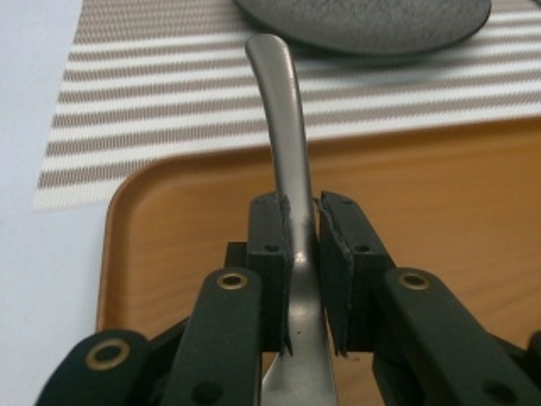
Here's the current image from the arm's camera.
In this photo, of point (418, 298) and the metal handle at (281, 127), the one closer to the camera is point (418, 298).
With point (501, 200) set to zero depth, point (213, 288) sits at -12.5 centimetres.
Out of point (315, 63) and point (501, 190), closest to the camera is point (501, 190).
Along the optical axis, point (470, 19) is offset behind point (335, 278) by 18.9 centimetres.
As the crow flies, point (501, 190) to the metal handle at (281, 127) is 14.4 centimetres.
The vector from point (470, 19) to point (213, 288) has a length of 29.6 centimetres.
